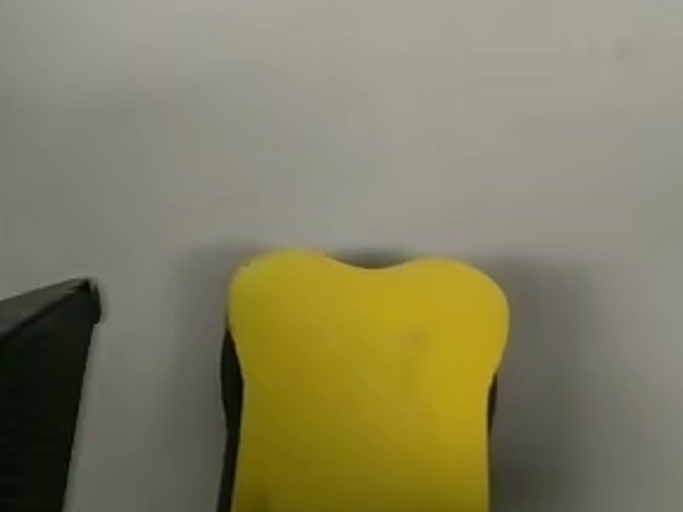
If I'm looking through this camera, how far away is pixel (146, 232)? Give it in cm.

14.1 cm.

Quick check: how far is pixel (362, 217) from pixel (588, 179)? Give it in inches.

1.5 in.

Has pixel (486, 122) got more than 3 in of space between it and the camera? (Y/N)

Y.

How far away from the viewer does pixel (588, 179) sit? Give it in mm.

150 mm.

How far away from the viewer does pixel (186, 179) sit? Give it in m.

0.146 m.

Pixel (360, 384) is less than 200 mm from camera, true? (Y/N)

Y.

